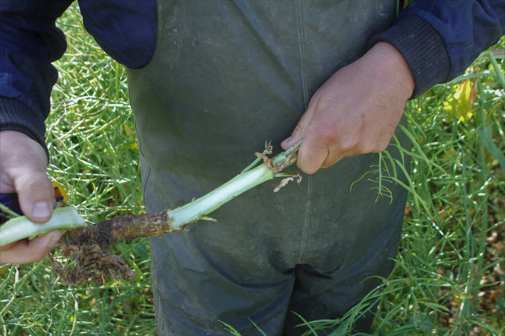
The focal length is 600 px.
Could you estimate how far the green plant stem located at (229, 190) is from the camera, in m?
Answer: 0.582 m
